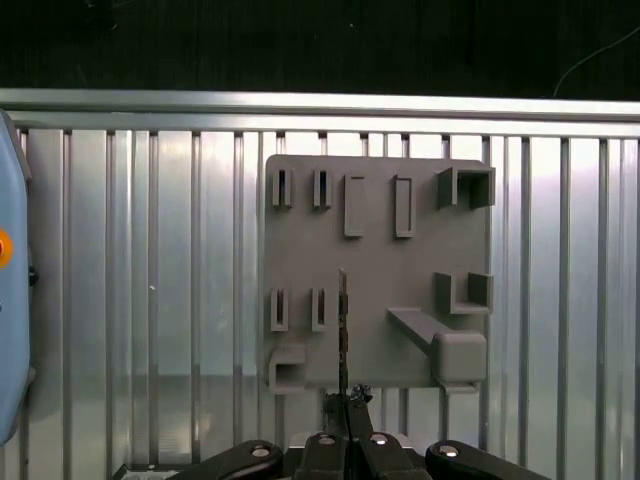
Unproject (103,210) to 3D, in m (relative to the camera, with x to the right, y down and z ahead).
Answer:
(-0.200, -0.032, 0.365)

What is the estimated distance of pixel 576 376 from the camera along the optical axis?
0.39 m

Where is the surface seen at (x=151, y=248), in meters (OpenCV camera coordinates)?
(-0.156, 0.003, 0.368)

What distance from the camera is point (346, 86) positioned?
1.17m

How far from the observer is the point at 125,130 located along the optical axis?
366 millimetres

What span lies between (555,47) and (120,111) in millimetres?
1344

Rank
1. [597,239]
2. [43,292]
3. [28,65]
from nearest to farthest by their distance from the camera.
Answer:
[43,292] < [597,239] < [28,65]

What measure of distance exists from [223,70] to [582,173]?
103.0 cm

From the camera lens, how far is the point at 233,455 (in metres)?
0.10

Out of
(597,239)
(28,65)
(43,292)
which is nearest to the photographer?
(43,292)

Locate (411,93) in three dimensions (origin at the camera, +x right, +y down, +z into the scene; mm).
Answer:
(283, -464, 1204)

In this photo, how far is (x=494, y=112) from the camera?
0.38 meters

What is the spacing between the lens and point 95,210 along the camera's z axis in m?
0.36

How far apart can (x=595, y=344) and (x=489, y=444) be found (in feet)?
0.47

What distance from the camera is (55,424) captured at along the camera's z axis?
14.35 inches

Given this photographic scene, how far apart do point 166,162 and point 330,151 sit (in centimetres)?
15.3

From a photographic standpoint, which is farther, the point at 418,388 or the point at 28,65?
the point at 28,65

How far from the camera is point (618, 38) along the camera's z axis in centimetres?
122.9

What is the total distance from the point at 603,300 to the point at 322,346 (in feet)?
0.92

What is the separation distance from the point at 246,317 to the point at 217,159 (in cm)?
15.0

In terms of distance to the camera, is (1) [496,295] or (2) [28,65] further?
(2) [28,65]

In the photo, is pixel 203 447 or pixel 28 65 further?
pixel 28 65

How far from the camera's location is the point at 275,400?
1.231 ft
